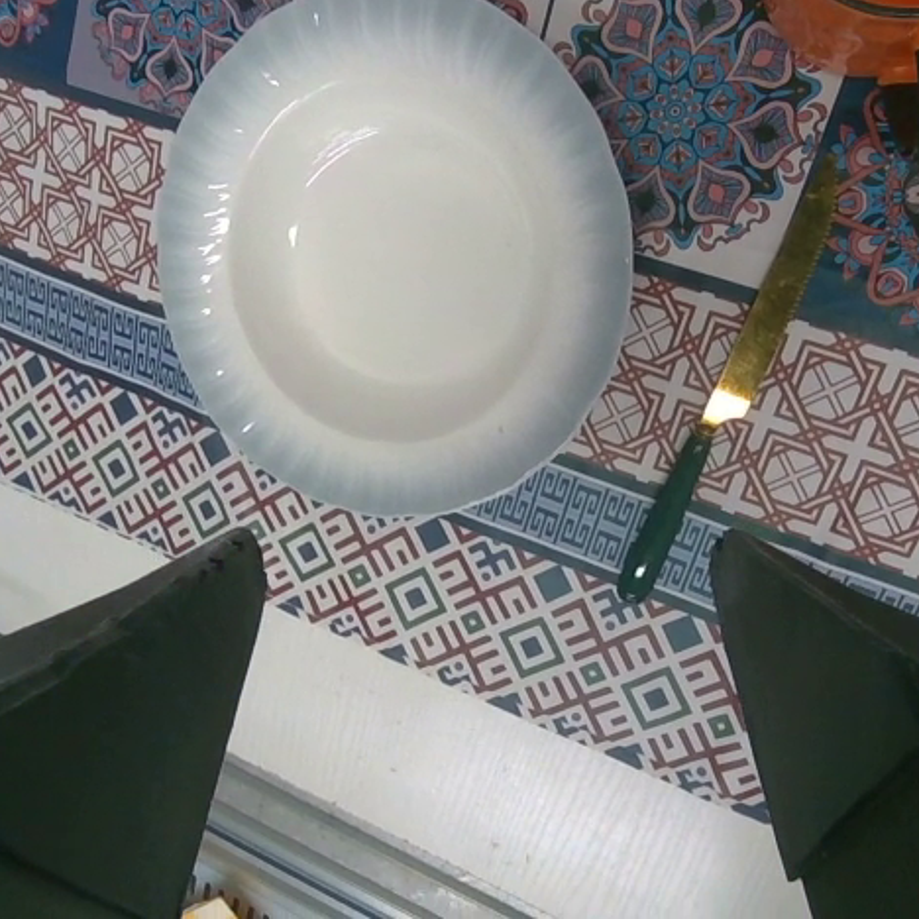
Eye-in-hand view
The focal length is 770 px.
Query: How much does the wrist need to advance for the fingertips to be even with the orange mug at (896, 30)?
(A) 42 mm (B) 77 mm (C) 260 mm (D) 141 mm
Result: (D)
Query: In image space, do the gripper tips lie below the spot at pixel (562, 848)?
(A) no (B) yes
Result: (A)
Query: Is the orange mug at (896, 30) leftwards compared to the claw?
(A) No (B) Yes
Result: (A)
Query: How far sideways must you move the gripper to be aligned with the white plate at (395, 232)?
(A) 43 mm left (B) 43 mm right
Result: (A)
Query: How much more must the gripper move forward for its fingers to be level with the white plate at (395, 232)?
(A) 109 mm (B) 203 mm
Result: (B)
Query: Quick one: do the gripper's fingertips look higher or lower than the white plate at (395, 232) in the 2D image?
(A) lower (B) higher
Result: (A)
